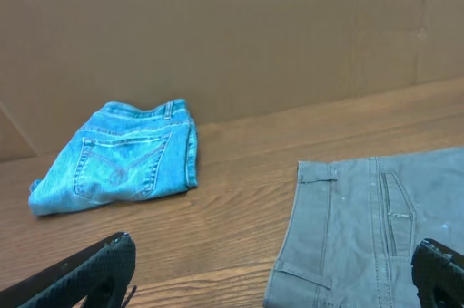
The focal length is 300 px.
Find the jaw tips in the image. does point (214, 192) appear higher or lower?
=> In the image, point (214, 192) appears higher than the jaw tips.
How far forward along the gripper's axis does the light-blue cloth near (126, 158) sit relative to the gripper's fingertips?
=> 32.5 cm forward.
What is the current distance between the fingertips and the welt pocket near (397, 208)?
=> 27.9 cm away.
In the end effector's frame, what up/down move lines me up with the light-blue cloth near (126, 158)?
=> It's 14.5 cm down.
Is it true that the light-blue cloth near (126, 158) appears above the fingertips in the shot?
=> Yes.
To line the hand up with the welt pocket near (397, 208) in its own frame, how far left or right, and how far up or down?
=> Move 13.7 cm right and 14.0 cm down.
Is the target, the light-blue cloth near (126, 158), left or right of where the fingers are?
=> Left, I think.
